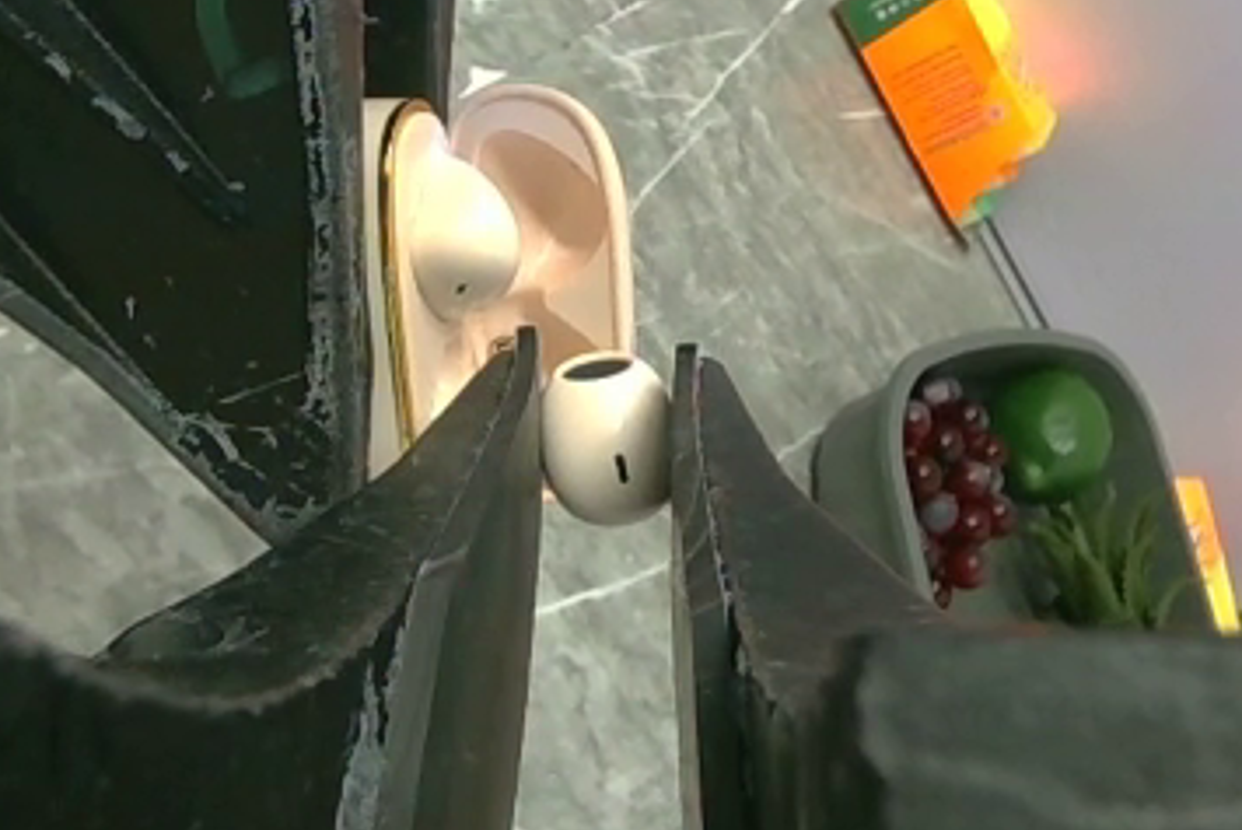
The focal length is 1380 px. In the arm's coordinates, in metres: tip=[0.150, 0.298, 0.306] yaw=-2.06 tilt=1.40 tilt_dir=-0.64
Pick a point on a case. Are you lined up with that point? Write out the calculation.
Case: at (558, 183)
Where the gripper would land if lowered straight down: (602, 387)
Error right in the picture ≈ -0.002 m
Error up in the picture ≈ 0.027 m
Picture right, in the arm's axes = (cos(yaw), sin(yaw)) = (cos(-2.06), sin(-2.06)) = (-0.470, -0.883)
Picture up, in the arm's axes = (-sin(yaw), cos(yaw)) = (0.883, -0.470)
Move = error right × picture right + error up × picture up = -0.002 × (-0.470, -0.883) + 0.027 × (0.883, -0.470) = (0.025, -0.011) m
Goal = tip + move = (0.150, 0.298) + (0.025, -0.011) = (0.175, 0.287) m
Length of the move = √(0.025² + (-0.011)²) = 0.027 m
Lined up (within 0.02 m)? 0.027 ≥ 0.02, so no
